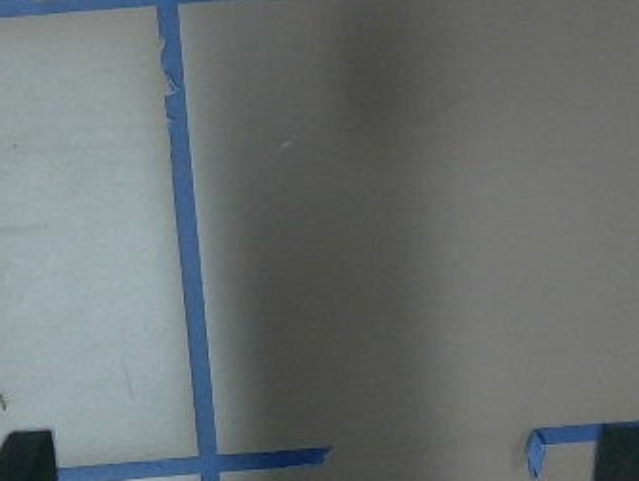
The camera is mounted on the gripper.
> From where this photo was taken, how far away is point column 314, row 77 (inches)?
16.5 in
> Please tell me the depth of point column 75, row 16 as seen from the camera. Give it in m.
0.401 m
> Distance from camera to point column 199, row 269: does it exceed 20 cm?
yep
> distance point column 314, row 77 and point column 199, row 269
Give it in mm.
108 mm
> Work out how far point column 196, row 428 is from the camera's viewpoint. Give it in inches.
18.1 in
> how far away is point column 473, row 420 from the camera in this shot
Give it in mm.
472 mm
